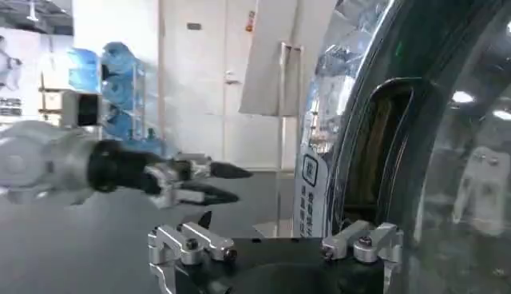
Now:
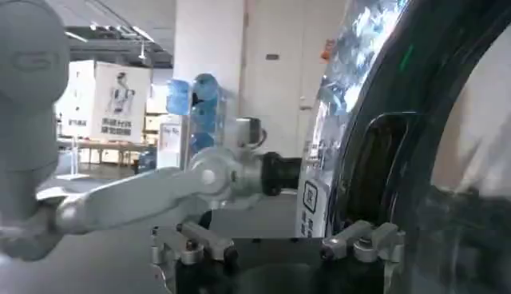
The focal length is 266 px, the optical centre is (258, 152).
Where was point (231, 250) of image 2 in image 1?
on the gripper
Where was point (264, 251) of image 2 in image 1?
on the gripper
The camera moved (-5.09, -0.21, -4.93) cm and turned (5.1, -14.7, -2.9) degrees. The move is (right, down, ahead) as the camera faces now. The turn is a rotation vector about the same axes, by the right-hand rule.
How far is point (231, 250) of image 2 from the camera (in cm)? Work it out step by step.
Match in image 1: it moves with the camera, so can't triangulate
Depth: about 13.5 cm
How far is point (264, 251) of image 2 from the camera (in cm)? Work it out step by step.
Match in image 1: it moves with the camera, so can't triangulate
Depth: about 14.2 cm
